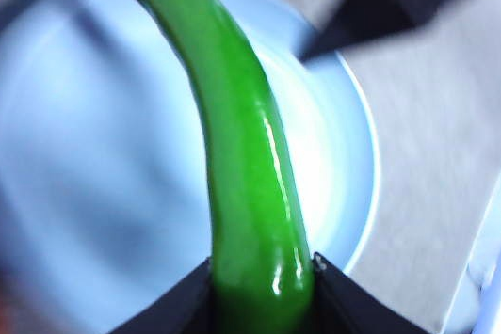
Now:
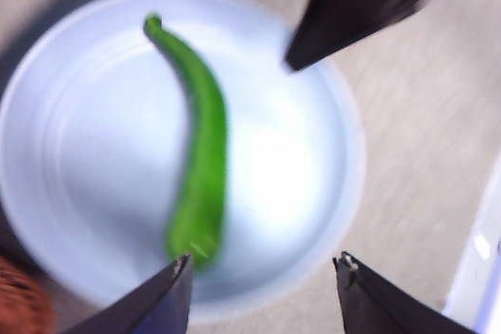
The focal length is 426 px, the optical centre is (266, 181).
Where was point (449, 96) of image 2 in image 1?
[452, 110]
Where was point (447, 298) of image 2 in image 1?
[443, 319]
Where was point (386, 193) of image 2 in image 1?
[385, 205]
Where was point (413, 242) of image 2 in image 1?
[411, 258]
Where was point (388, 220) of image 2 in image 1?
[386, 234]
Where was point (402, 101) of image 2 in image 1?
[405, 111]
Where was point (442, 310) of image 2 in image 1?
[437, 331]
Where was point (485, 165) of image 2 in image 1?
[485, 183]
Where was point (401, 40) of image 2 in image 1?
[407, 50]
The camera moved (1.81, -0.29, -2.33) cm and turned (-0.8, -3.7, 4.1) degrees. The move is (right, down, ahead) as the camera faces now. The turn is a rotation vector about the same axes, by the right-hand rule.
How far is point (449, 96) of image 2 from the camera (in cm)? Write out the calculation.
In image 1: (452, 110)
Lens distortion: small
Corrected for the turn = (452, 110) rotated by (0.8, 3.7, -4.1) degrees = (480, 87)
Disparity in x = 480 − 449 = 31 px
Pixels from centre = 480 − 266 = 214 px
Depth = (focal length × move right − pixels from centre × move ahead) ÷ disparity = (426 × 1.81 − 214 × (-2.33)) ÷ 31 = (771.06 − (-498.62)) ÷ 31 = 1269.68 ÷ 31 = 41.0 cm
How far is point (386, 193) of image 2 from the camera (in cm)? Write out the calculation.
In image 1: (385, 205)
Lens distortion: small
Corrected for the turn = (385, 205) rotated by (0.8, 3.7, -4.1) degrees = (416, 190)
Disparity in x = 416 − 386 = 30 px
Pixels from centre = 416 − 266 = 150 px
Depth = (focal length × move right − pixels from centre × move ahead) ÷ disparity = (426 × 1.81 − 150 × (-2.33)) ÷ 30 = (771.06 − (-349.5)) ÷ 30 = 1120.56 ÷ 30 = 37.4 cm
